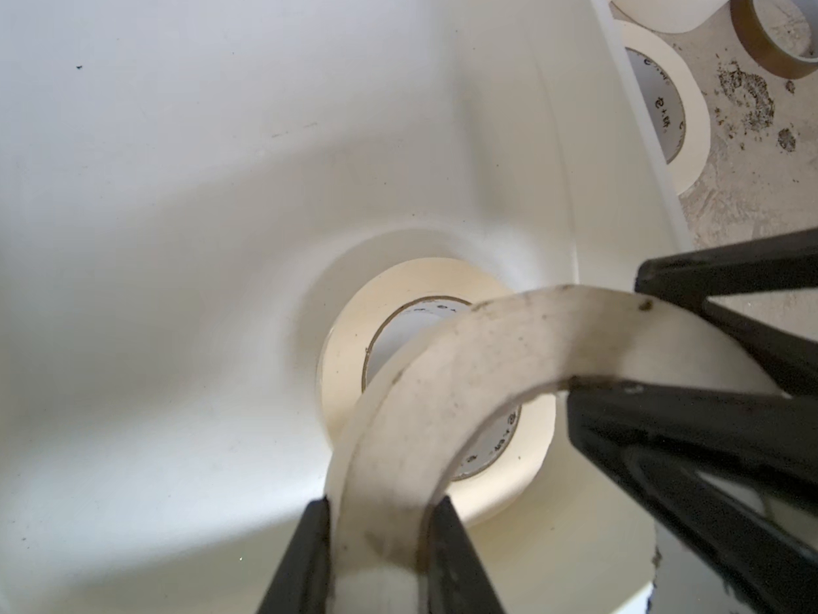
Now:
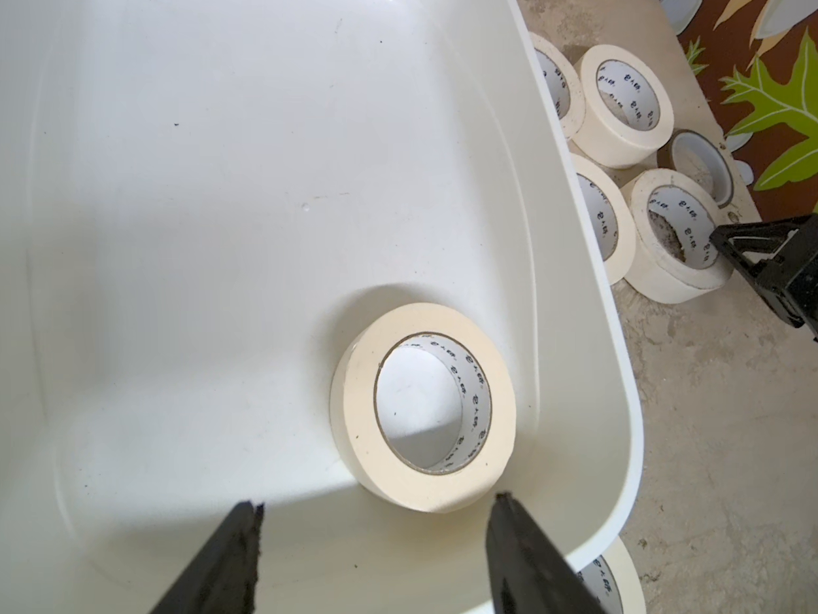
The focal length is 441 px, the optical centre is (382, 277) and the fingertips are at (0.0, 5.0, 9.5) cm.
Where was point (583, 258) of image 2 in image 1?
[642, 170]
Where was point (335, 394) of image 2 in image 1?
[320, 388]
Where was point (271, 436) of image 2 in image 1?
[246, 447]
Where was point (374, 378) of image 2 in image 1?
[362, 367]
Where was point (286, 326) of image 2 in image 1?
[252, 311]
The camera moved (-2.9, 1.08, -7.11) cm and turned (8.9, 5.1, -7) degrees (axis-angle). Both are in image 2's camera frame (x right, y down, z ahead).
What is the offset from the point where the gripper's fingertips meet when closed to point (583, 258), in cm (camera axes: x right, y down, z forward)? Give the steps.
Match in image 1: (642, 170)
Lens distortion: small, but non-square pixels can throw off triangulation
Estimated depth: about 28.3 cm
Right of the camera = (x - centre x) * depth / focal length = (583 - 382) * 28.3 / 441 = 12.9 cm
Down from the camera = (y - centre y) * depth / focal length = (258 - 277) * 28.3 / 441 = -1.2 cm
From the fingertips = (right, down, depth) - fingertips = (12.9, -1.2, 28.3) - (0.0, 5.0, 9.5) = (12.9, -6.2, 18.8) cm
Between the fingers? no
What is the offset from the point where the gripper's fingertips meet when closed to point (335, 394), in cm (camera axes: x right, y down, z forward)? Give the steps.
Match in image 1: (320, 388)
Lens distortion: small
Corrected for the turn = (320, 388) rotated by (-8.9, -5.1, 7) degrees = (256, 455)
Disparity in x = 256 - 335 = -79 px
Pixels from centre = 256 - 382 = -126 px
Depth = (focal length * move right - pixels from centre * move ahead) / disparity = (441 * (-2.9) - (-126) * (-7.11)) / (-79) = (-1278.9 - 895.86) / (-79) = -2174.76 / (-79) = 27.5 cm
Right of the camera: about -3.0 cm
Down from the camera: about 6.9 cm
From the fingertips = (right, down, depth) - fingertips = (-3.0, 6.9, 27.5) - (0.0, 5.0, 9.5) = (-3.0, 1.9, 18.0) cm
Between the fingers? no
